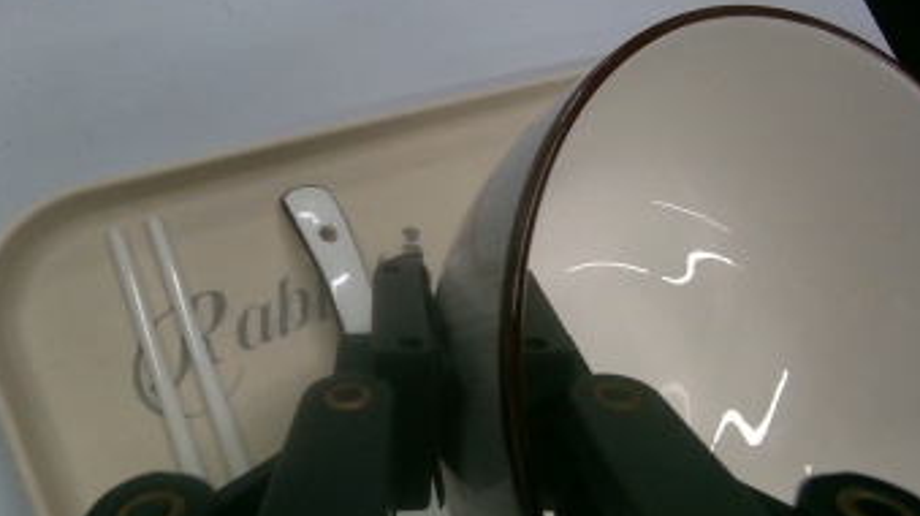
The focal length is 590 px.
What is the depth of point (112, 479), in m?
0.146
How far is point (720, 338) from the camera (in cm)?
15.4
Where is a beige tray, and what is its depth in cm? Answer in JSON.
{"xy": [58, 278], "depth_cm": 15.2}
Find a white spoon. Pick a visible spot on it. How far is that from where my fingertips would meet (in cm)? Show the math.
Where the fingertips would meet: at (445, 299), depth: about 11.2 cm
White spoon: at (327, 256), depth: about 18.4 cm
Forward = object depth - fingertip depth = 18.4 - 11.2 = 7.2 cm
Right of the fingertips: about -3.0 cm
Down from the fingertips: about -0.9 cm
Total distance = sqrt(forward^2 + right^2 + down^2) = sqrt(7.2^2 + (-3.0)^2 + (-0.9)^2) = 7.9 cm
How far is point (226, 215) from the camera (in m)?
0.176
